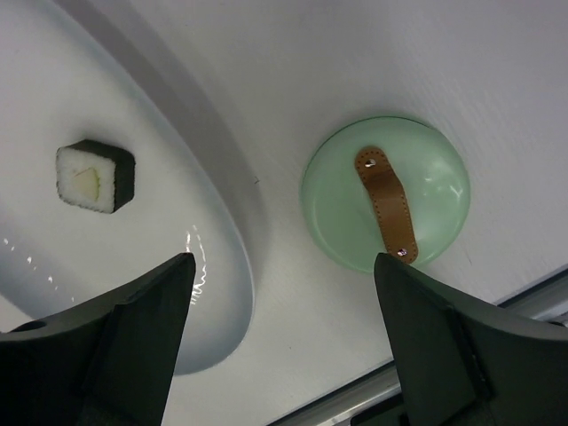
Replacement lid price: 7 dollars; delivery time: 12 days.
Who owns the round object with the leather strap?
The photo can't tell.

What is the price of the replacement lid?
7 dollars

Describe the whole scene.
A piece of sushi roll sits on a large, pale plate on a white surface. To the right is a round, light green lid with a brown leather strap fastened across it. Two dark gripper fingers reach in from the bottom of the view.

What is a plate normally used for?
It is normally used for serving or holding food.

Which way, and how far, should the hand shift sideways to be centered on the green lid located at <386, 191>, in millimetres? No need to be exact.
right by 57 mm

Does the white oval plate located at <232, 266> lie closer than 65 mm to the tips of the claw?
nope

